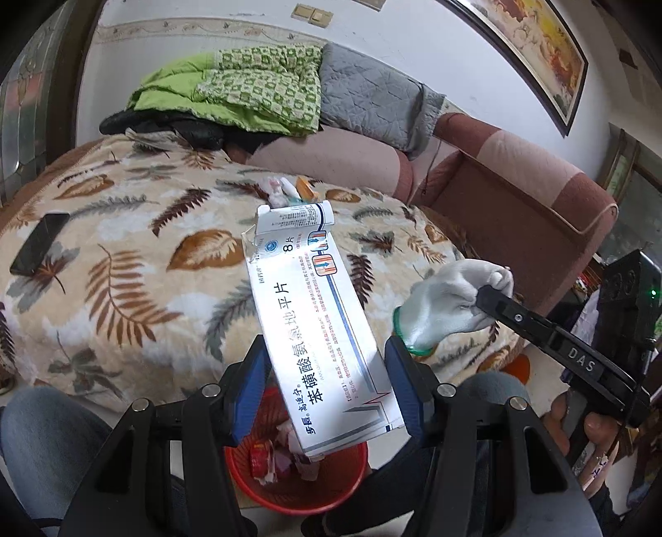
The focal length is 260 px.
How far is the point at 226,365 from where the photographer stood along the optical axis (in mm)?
295

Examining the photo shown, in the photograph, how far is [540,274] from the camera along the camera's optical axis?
0.63 metres

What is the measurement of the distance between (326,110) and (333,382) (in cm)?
99.8

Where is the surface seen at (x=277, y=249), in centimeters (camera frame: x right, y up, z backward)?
(-2.8, 1.4, -13.6)

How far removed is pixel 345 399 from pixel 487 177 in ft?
3.60

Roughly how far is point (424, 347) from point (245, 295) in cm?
25.5

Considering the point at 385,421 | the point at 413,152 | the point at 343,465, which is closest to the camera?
the point at 385,421

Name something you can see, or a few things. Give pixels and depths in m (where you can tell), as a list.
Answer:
- dark phone (39, 244)
- medicine box (319, 331): 0.119 m

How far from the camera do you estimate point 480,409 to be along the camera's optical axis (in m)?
0.07

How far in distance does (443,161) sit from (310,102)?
0.64 meters

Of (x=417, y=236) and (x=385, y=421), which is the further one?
(x=417, y=236)

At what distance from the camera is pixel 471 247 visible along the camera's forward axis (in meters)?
0.83

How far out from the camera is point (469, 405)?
0.07 meters

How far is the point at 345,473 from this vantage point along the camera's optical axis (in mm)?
310

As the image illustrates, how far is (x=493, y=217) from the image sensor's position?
0.82m

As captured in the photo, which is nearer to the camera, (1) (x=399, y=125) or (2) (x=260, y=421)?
(2) (x=260, y=421)

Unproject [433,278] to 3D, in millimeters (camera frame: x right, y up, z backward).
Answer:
(80, -2, -184)

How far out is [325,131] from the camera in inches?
34.59
